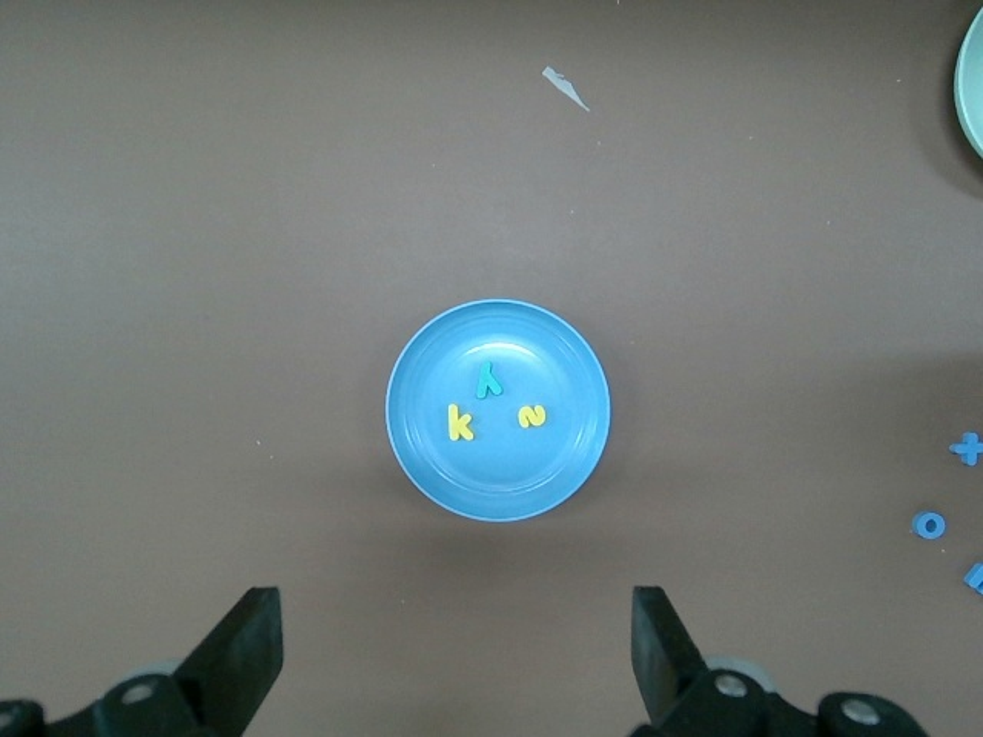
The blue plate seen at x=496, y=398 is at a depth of 543 millimeters.
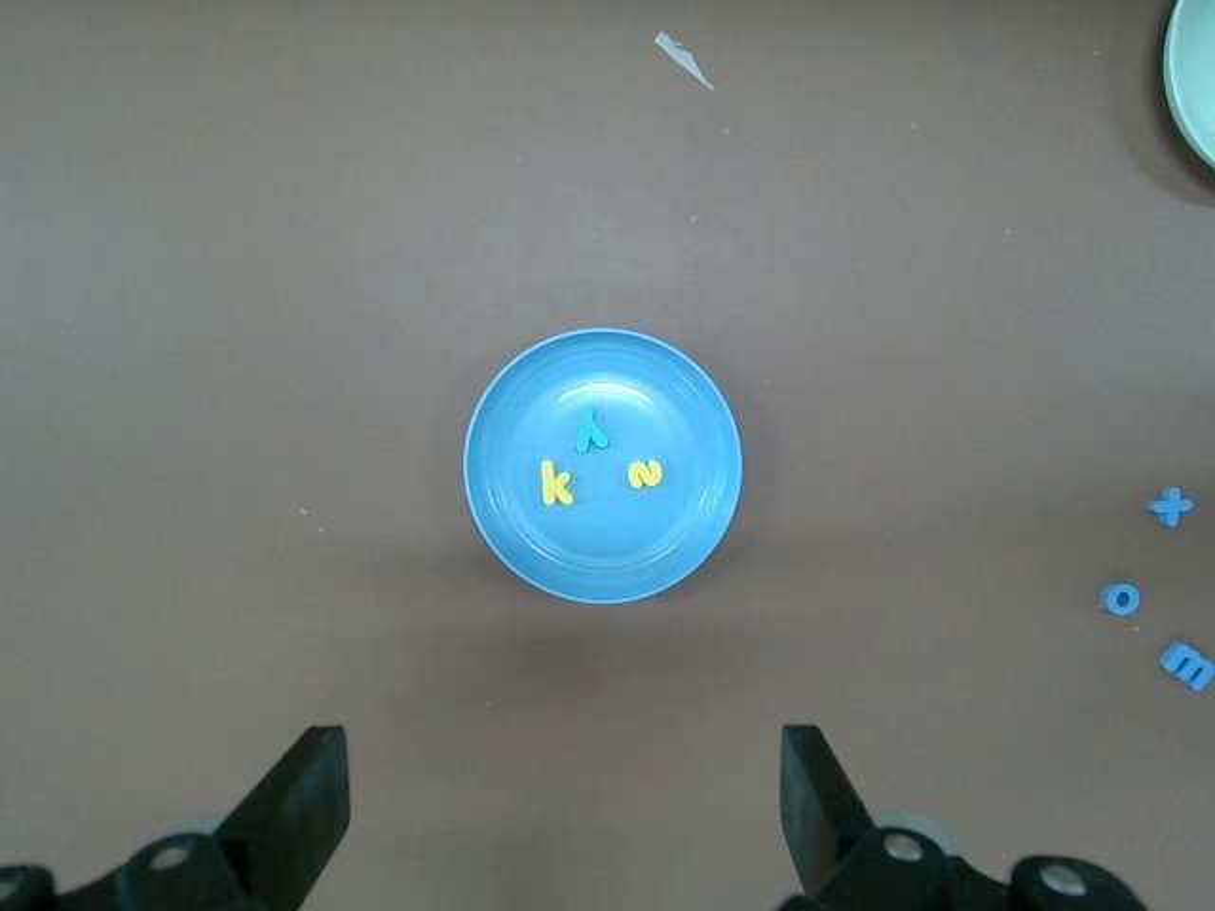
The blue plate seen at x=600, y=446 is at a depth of 538 millimeters.
